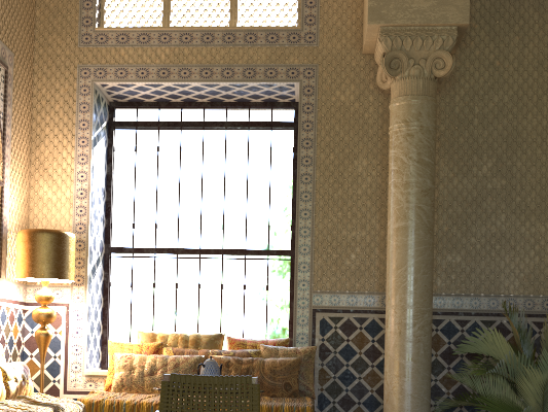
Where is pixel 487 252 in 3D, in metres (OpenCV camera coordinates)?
(2.79, 0.62, 12.08)

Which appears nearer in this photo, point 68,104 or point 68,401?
point 68,401

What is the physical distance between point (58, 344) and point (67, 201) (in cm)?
196

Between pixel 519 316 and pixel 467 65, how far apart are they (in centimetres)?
352

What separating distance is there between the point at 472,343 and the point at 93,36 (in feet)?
21.4

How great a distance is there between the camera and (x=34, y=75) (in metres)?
12.7

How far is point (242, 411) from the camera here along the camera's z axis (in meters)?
5.59

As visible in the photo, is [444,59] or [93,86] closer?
[444,59]

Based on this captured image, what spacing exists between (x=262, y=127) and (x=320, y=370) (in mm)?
3712

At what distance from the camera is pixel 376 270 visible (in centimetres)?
1211

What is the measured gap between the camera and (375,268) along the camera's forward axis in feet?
39.7

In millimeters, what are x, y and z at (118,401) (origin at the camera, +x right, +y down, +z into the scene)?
(-1868, 2335, 10707)

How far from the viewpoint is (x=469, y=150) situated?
40.4 ft

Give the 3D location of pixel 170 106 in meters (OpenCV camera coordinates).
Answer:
(-1.53, -1.44, 13.57)

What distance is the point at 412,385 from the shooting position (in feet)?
35.9

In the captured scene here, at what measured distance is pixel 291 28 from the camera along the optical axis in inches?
498

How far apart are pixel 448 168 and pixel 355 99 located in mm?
1542

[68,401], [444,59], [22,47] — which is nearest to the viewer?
[68,401]

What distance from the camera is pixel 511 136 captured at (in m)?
12.3

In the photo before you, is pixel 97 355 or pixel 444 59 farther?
pixel 97 355

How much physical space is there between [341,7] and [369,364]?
15.6ft

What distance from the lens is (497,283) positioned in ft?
39.4

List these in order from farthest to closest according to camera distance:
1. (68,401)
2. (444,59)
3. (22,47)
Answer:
(22,47)
(444,59)
(68,401)
